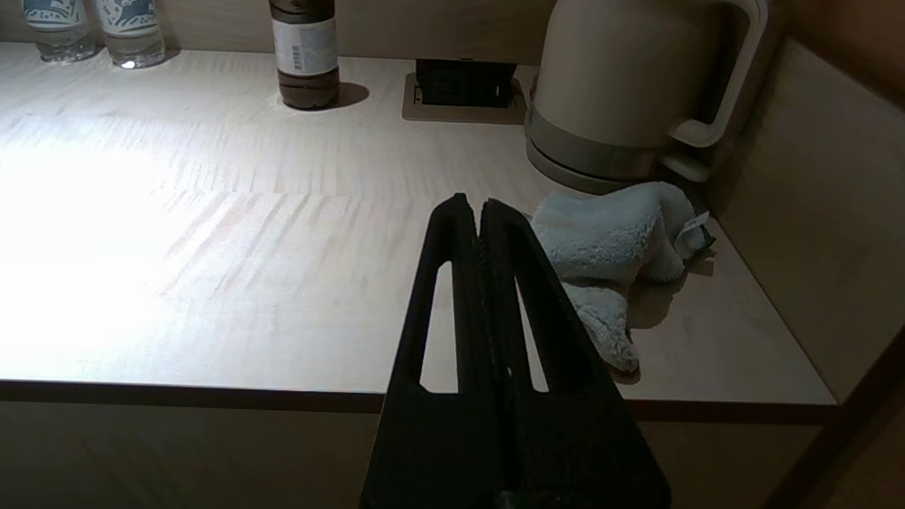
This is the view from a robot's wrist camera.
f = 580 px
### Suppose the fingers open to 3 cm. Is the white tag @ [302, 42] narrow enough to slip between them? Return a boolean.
false

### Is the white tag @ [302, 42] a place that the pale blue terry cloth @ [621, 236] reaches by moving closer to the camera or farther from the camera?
farther

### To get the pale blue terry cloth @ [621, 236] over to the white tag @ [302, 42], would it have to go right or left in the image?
left

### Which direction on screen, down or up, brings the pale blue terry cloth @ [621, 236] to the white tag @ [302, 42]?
up

